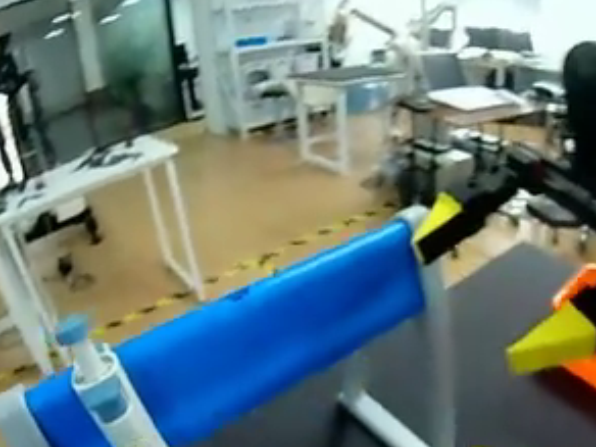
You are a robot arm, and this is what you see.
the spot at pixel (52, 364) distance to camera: 1.656 m
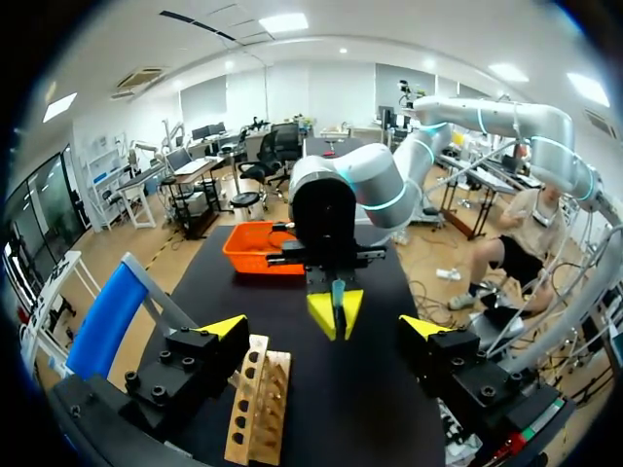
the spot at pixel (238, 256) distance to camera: 0.521 m
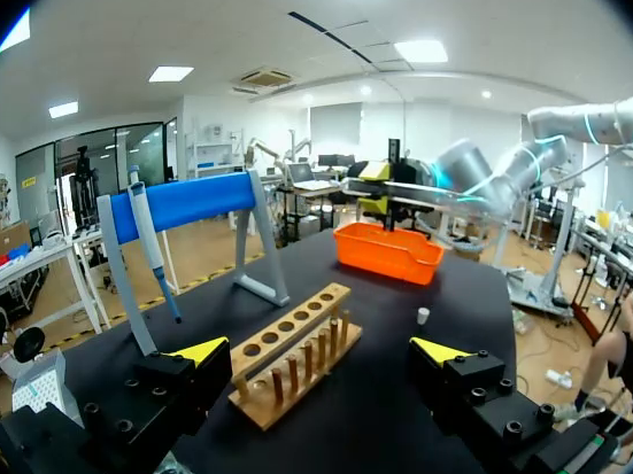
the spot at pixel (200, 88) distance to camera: 3.624 m
